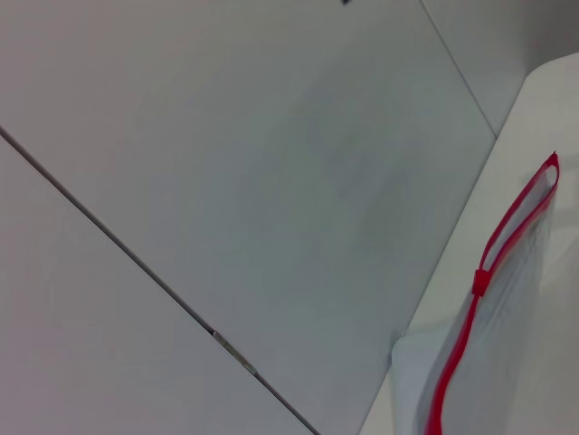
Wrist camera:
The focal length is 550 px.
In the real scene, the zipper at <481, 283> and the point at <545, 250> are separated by 5.7 centimeters, point to point.
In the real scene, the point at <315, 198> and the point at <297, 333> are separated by 10.7 centimeters, point to point.
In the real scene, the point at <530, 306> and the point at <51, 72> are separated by 37.2 centimeters, point to point.
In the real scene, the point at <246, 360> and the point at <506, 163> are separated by 37.1 centimeters, point to point.
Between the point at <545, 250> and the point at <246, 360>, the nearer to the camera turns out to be the point at <246, 360>.
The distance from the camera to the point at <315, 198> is 44.1 centimeters.
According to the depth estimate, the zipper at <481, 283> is 47.7 centimeters from the camera.
